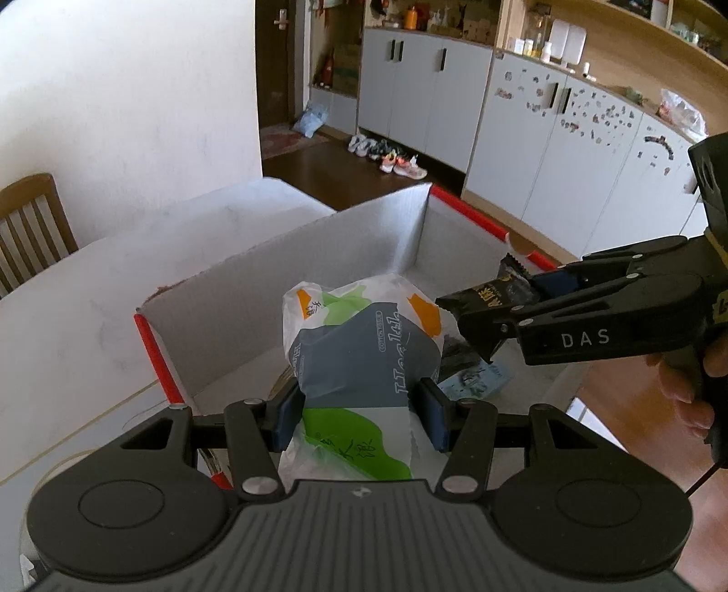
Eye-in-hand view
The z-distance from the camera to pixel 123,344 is 0.30 m.
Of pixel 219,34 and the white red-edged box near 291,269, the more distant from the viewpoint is pixel 219,34.
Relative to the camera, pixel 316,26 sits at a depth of 2.03 m.
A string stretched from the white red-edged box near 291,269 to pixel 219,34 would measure 1.03 m.
